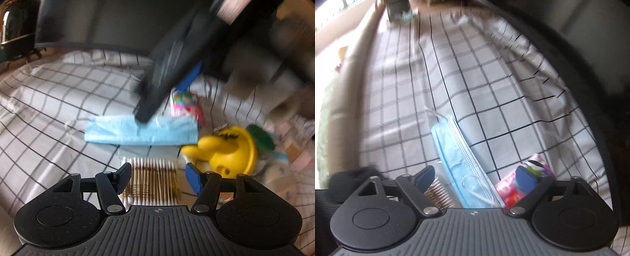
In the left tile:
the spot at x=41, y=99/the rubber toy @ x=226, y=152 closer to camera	The rubber toy @ x=226, y=152.
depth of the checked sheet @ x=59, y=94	233 mm.
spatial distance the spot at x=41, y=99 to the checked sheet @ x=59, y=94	48 mm.
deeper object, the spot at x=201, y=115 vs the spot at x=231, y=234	The spot at x=201, y=115.
